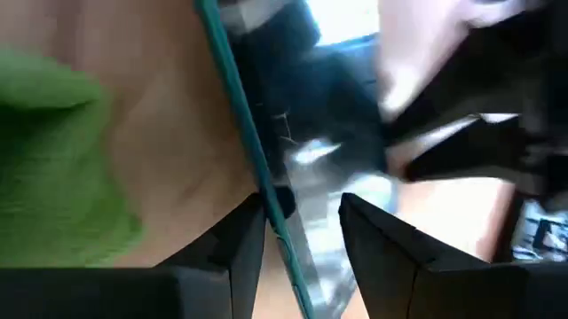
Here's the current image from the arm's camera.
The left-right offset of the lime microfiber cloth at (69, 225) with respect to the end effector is 7.8 cm to the left.
